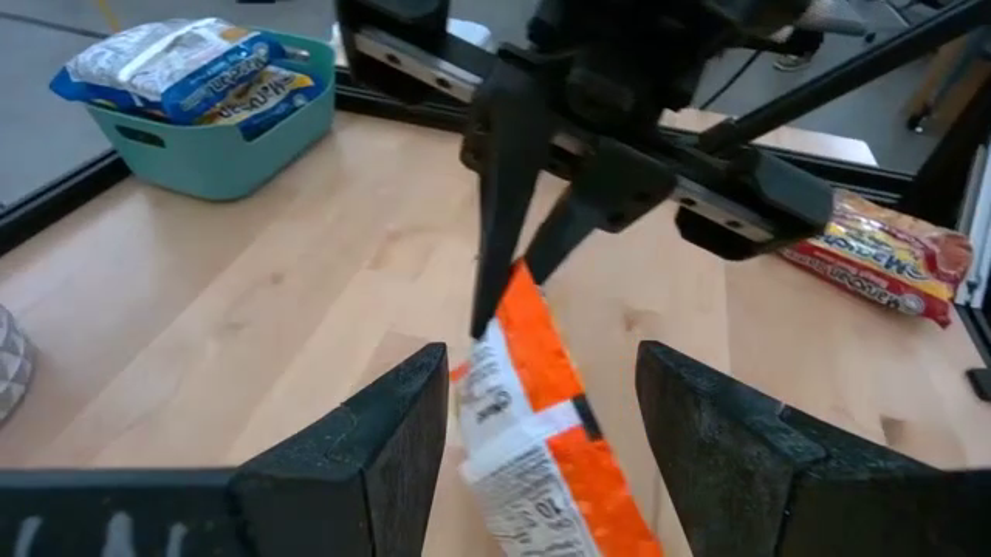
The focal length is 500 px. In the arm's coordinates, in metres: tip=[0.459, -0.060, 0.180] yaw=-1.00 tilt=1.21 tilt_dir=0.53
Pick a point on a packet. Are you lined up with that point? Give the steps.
Packet: pixel (542, 474)
Where the gripper would land, going straight down: (510, 517)
Error right in the image ≈ 0.007 m
Error up in the image ≈ 0.005 m
Image right, in the arm's axes = (cos(yaw), sin(yaw)) = (cos(-1.00), sin(-1.00)) = (0.540, -0.841)
Image up, in the arm's axes = (-sin(yaw), cos(yaw)) = (0.841, 0.540)
Move = error right * image right + error up * image up = 0.007 * (0.540, -0.841) + 0.005 * (0.841, 0.540) = (0.008, -0.003) m
Goal = tip + move = (0.459, -0.060) + (0.008, -0.003) = (0.467, -0.063) m
Distance to move = sqrt(0.008^2 + (-0.003)^2) = 0.009 m
Lined up (within 0.02 m)? 0.009 < 0.02, so yes
